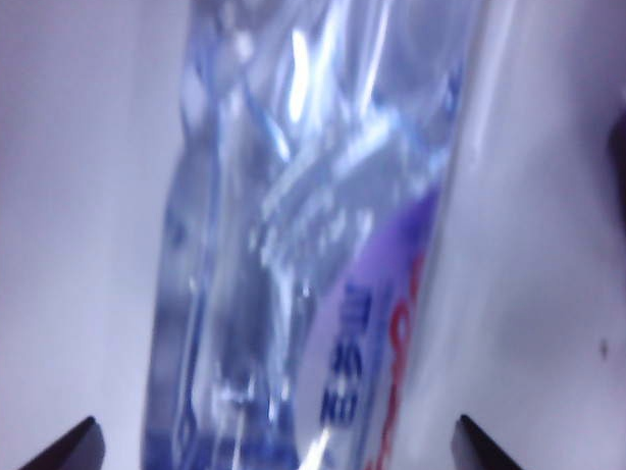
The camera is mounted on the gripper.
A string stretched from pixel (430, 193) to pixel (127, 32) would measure 9.6cm.
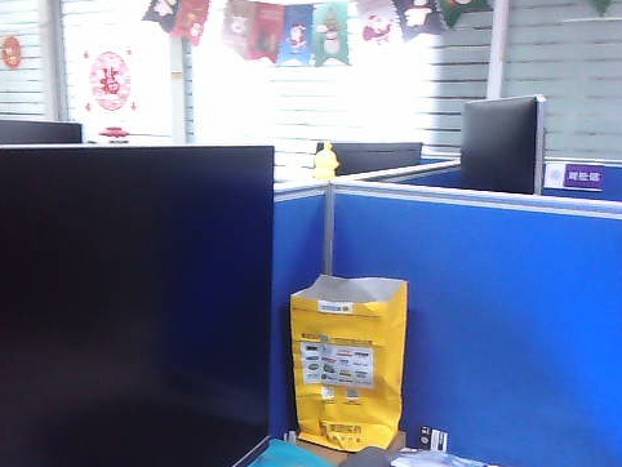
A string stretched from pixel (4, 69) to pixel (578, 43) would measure 301.3cm.
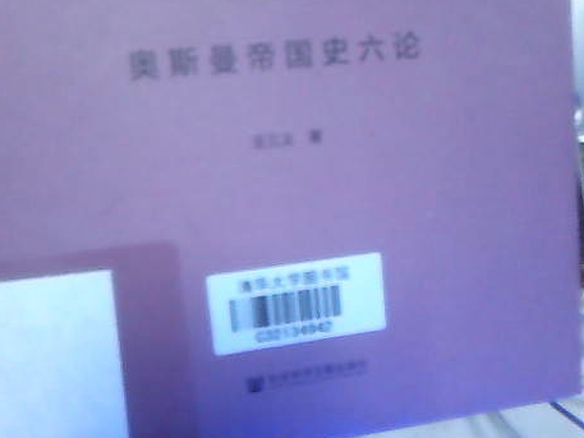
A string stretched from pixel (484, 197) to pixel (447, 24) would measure 3.9cm.
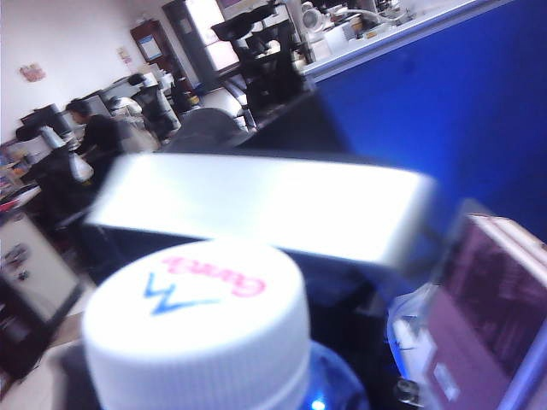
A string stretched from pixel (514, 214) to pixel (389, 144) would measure 24.8cm.
